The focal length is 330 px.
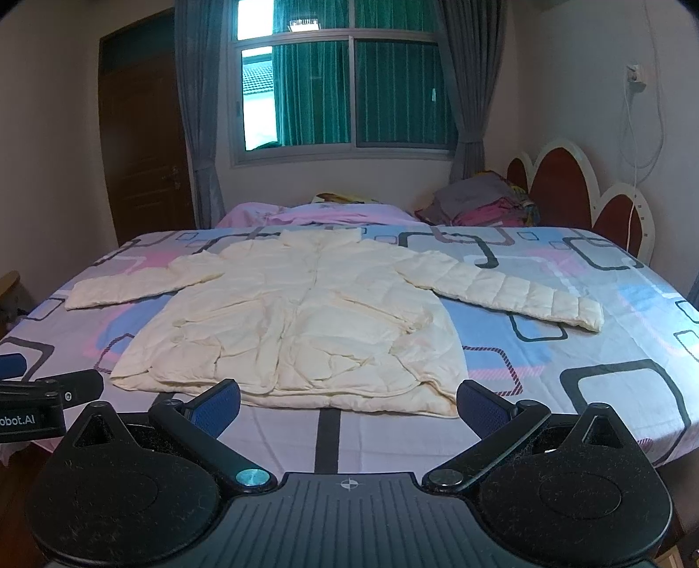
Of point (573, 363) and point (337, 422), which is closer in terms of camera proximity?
point (337, 422)

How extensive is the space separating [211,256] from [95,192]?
2.32m

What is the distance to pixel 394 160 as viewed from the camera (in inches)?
87.57

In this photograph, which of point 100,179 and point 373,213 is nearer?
point 373,213

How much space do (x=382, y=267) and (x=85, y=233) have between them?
2.62 m

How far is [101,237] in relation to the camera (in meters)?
2.21

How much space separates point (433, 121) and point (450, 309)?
79.67 inches

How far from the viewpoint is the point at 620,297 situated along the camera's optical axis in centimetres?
59.1

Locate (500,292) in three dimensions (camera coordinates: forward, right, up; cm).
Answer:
(60.9, 30.1, -1.4)

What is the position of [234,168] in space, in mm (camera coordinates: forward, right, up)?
(2214, -843, 859)

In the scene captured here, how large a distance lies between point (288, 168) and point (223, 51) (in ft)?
3.52

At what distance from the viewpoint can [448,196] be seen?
6.526 feet

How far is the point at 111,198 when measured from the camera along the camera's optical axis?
2.20 meters

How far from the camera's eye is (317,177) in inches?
89.25

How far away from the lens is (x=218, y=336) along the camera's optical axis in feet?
1.50

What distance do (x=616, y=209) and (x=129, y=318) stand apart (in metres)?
1.77

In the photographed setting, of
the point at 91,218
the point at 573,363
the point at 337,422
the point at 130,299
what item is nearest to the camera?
the point at 337,422

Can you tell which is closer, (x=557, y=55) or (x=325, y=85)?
(x=557, y=55)

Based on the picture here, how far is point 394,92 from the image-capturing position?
2.05m

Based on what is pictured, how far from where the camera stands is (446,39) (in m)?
1.74

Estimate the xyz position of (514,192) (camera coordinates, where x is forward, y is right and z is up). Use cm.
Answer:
(176.5, 99.7, 56.9)

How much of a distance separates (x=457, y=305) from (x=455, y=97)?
1.97 m

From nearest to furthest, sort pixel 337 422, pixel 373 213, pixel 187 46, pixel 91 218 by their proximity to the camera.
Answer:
pixel 337 422
pixel 373 213
pixel 187 46
pixel 91 218
